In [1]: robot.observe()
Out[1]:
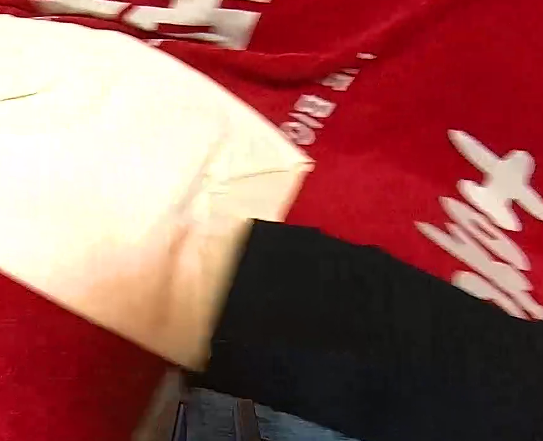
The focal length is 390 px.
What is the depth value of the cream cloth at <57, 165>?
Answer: about 25.1 cm
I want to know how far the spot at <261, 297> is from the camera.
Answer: about 23.9 cm
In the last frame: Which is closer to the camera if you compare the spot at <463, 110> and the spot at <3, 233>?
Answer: the spot at <3, 233>
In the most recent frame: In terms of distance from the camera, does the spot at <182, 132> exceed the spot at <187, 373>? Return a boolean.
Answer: true
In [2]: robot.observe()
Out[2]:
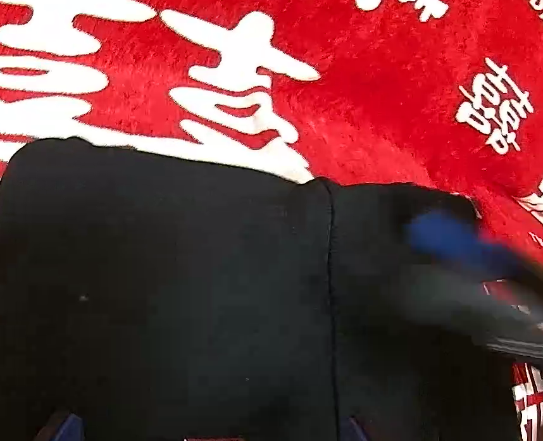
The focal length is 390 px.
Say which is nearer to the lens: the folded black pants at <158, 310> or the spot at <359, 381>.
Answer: the folded black pants at <158, 310>
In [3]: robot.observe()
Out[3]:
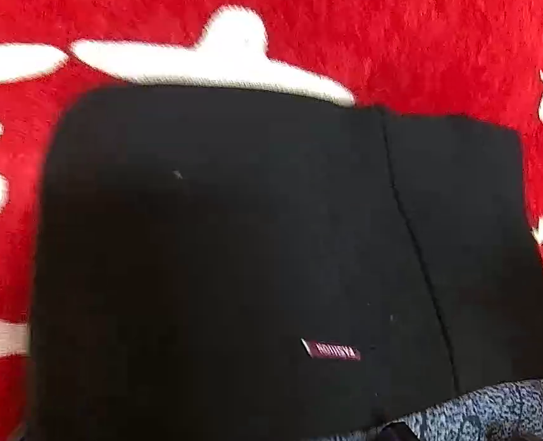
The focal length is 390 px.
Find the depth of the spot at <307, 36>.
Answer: about 23.8 cm
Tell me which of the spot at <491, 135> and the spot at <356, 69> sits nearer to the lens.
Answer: the spot at <491, 135>
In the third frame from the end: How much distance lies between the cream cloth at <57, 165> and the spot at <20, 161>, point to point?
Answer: about 3.1 cm
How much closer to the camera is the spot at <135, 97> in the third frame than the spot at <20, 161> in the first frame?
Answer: 7.9 cm
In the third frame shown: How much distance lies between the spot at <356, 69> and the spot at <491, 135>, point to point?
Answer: about 10.1 cm
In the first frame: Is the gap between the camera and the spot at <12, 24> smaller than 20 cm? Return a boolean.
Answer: false
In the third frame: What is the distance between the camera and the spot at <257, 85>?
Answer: about 25.2 cm
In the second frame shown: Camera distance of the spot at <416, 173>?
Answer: about 53.0 cm
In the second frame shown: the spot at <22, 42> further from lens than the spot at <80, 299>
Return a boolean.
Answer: true
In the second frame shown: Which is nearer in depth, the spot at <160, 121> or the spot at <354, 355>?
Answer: the spot at <354, 355>
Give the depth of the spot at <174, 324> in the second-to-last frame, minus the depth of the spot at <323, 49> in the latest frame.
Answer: -10.5 cm
